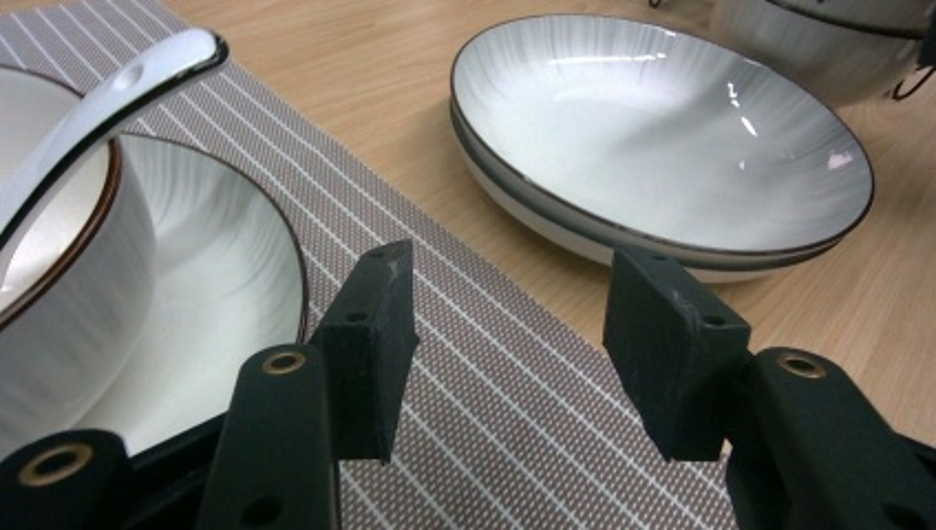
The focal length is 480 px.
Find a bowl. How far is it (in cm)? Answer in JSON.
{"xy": [654, 146], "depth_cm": 24.3}
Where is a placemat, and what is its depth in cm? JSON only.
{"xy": [524, 453], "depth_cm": 14.4}
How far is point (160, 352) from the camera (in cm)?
14.6
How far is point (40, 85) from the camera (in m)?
0.119
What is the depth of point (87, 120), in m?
0.103
